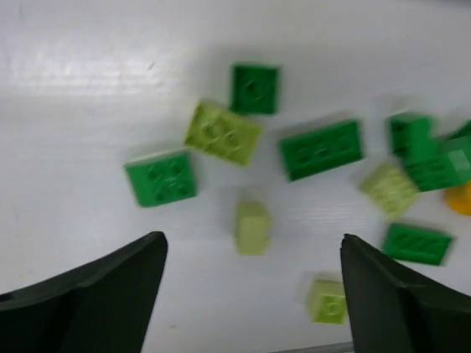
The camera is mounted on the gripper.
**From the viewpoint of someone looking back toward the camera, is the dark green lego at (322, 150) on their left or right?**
Left.

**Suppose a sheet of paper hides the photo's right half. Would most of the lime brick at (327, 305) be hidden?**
Yes.

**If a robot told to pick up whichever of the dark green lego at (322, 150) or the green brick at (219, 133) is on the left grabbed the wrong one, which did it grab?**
The dark green lego.

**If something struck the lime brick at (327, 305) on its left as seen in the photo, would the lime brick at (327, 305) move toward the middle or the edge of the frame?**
The edge.

